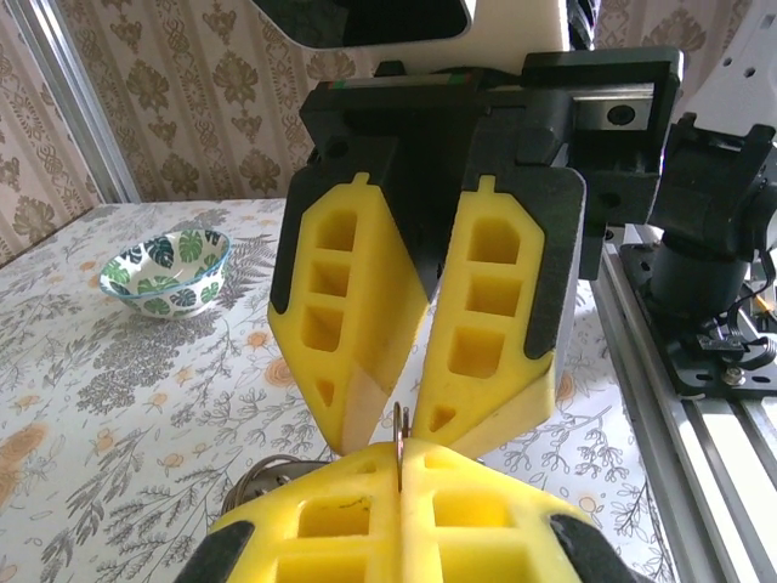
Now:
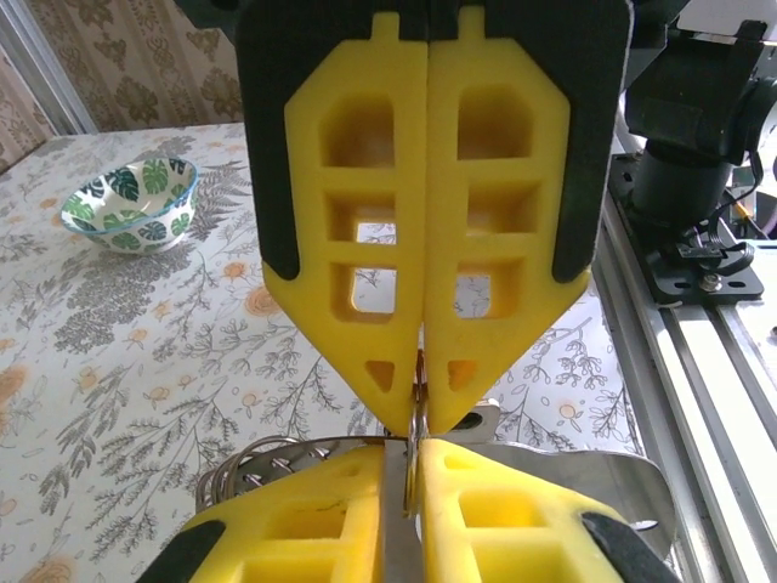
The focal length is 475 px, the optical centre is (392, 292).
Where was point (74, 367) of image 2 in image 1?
[93, 428]
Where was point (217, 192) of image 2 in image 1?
[247, 263]
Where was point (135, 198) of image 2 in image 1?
[169, 265]
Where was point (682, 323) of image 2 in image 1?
[706, 416]
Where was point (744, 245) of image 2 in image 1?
[766, 340]
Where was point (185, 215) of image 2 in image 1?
[215, 284]
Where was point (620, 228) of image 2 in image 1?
[640, 317]
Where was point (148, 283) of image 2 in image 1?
[173, 348]
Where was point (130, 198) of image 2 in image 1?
[165, 265]
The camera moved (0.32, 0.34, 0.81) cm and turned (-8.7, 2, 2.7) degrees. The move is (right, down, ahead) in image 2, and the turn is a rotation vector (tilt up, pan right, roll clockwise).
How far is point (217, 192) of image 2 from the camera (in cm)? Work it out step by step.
In image 1: (247, 263)
Lens distortion: small
Corrected for the turn = (247, 263) rotated by (8.7, -2, -2.7) degrees = (223, 196)
Shift in x = 223 - 217 = 6 px, too small to triangulate
Depth ≈ 52.0 cm
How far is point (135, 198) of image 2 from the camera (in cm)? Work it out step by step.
In image 1: (169, 265)
Lens distortion: small
Corrected for the turn = (169, 265) rotated by (8.7, -2, -2.7) degrees = (141, 202)
Shift in x = 141 - 135 = 6 px, too small to triangulate
Depth ≈ 47.8 cm
